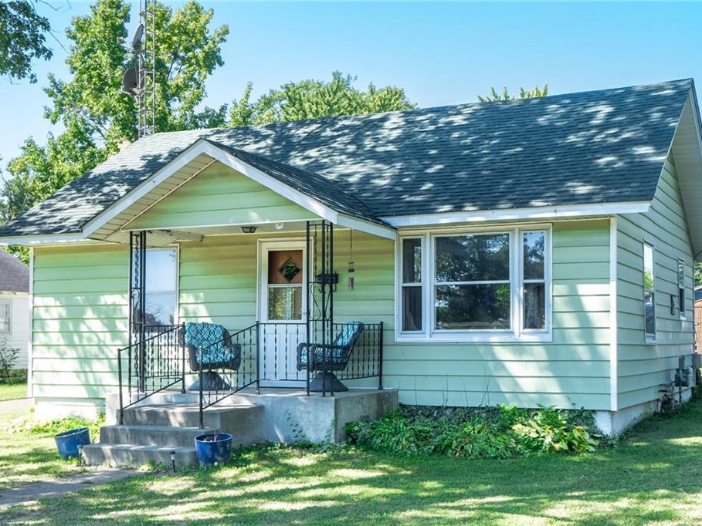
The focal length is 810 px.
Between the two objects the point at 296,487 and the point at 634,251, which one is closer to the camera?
the point at 296,487

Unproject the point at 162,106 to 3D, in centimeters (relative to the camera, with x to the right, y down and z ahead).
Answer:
(-641, -535, 2755)

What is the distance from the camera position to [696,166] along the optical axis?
576 inches

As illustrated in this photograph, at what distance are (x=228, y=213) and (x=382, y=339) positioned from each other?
294 cm

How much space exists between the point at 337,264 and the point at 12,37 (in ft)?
19.9

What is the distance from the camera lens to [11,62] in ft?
41.0

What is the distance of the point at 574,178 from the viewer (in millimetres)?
10918

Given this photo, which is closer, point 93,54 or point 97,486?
point 97,486

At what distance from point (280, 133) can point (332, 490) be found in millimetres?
9166

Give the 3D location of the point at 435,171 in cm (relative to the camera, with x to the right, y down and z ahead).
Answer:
(128, -139, 1238)

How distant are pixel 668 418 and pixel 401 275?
4.91m

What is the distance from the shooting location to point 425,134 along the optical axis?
1403cm

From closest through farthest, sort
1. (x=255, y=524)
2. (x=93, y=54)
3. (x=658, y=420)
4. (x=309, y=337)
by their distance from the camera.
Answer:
1. (x=255, y=524)
2. (x=309, y=337)
3. (x=658, y=420)
4. (x=93, y=54)

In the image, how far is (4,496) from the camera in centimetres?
834

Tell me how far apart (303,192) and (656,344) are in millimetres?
6656

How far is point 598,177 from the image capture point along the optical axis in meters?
10.7

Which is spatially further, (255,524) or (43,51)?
(43,51)

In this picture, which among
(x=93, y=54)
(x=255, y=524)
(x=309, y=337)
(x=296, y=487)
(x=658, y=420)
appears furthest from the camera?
(x=93, y=54)

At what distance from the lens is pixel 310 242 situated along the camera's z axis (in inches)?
438

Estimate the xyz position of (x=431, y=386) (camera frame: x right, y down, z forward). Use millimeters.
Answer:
(1129, 1743, 11425)

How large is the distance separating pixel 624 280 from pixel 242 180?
5294 mm

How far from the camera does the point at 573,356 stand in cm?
1068

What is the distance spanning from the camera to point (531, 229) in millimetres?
10983
